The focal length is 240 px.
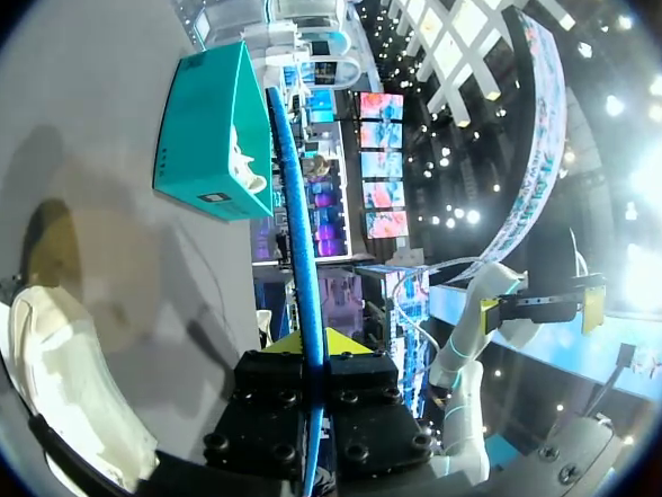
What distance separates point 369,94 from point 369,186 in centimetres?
263.8

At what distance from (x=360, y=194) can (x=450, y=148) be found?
2.675m

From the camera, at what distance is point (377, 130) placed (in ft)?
19.750

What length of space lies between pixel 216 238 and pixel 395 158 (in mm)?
6517

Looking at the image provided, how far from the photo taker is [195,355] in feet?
1.231

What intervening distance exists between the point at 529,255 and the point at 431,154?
140.44 inches

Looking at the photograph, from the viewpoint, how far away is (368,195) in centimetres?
625.9

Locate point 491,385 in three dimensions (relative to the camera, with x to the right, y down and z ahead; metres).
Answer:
(3.461, 2.986, 3.631)

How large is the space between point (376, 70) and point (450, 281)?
588.6cm

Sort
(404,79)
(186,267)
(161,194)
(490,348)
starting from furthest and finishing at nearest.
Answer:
(404,79) → (490,348) → (186,267) → (161,194)

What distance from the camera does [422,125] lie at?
212.57 inches

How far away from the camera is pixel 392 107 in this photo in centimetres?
570.7

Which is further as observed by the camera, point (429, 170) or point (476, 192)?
point (429, 170)

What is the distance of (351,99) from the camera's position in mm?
5850

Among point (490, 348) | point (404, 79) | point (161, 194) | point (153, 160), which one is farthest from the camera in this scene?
point (404, 79)

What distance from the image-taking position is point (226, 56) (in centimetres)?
30.0

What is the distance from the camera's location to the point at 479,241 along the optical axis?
423.4 centimetres

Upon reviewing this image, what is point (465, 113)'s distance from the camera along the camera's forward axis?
3699 mm

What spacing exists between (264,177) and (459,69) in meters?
4.838

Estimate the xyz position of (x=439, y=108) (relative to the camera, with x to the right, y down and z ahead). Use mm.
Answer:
(2567, -3257, 4476)

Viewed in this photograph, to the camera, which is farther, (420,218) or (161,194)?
(420,218)

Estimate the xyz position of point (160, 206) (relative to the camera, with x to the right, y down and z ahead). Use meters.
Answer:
(-0.279, -0.067, 0.314)
